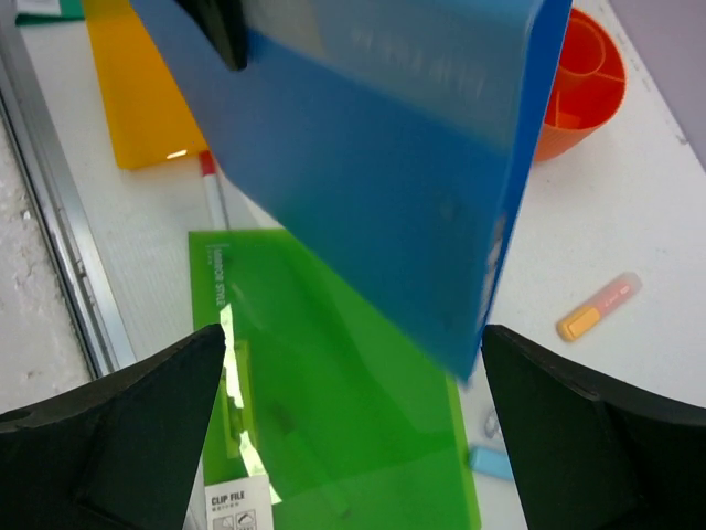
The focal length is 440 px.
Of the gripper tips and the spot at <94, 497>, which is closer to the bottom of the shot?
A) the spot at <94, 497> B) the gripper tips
A)
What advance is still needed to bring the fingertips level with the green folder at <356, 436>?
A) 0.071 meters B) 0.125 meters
A)
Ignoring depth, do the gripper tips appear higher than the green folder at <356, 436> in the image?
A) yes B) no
A)
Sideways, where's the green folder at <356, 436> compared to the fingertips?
0.001 meters to the right.
